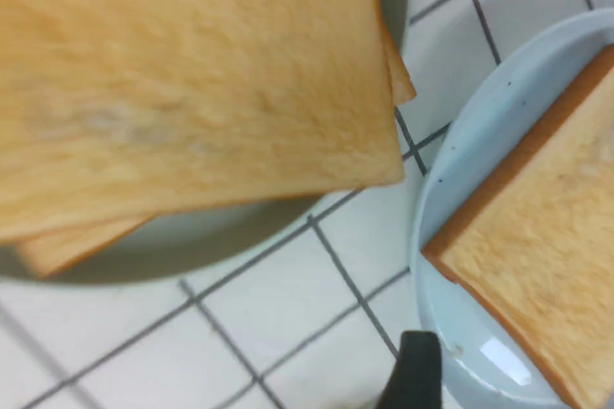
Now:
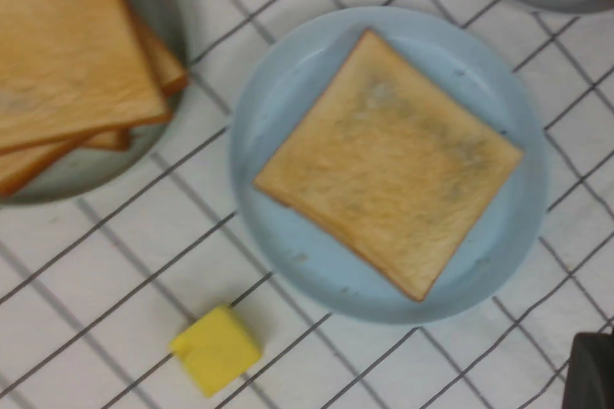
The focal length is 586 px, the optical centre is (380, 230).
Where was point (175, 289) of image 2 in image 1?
[285, 393]
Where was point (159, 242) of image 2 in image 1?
[275, 325]
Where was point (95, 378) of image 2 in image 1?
out of view
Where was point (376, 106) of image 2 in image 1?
[610, 160]
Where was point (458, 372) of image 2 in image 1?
out of view
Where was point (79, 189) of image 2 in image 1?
[177, 254]
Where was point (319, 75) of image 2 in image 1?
[531, 93]
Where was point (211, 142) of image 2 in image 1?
hidden
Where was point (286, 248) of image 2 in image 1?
[443, 337]
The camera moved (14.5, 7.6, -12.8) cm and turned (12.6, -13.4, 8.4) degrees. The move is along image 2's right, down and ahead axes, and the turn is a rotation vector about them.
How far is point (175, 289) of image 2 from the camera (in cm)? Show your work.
Same point in image 1: (285, 393)
Lens distortion: small
Without the rotation = (285, 393) rotated by (-12.6, 13.4, -8.4) degrees = (458, 545)
Shift in x = 458 - 175 = 283 px
Pixels from centre = 458 - 380 = 78 px
Depth = (focal length * move right - pixels from centre * move ahead) / shift = (586 * 14.5 - 78 * (-12.8)) / 283 = (8497 - (-998.4)) / 283 = 9495.4 / 283 = 33.6 cm
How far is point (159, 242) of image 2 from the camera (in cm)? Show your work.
Same point in image 1: (275, 325)
Lens distortion: small
Without the rotation = (275, 325) rotated by (-12.6, 13.4, -8.4) degrees = (437, 468)
Shift in x = 437 - 159 = 278 px
Pixels from centre = 437 - 380 = 57 px
Depth = (focal length * move right - pixels from centre * move ahead) / shift = (586 * 14.5 - 57 * (-12.8)) / 278 = (8497 - (-729.6)) / 278 = 9226.6 / 278 = 33.2 cm
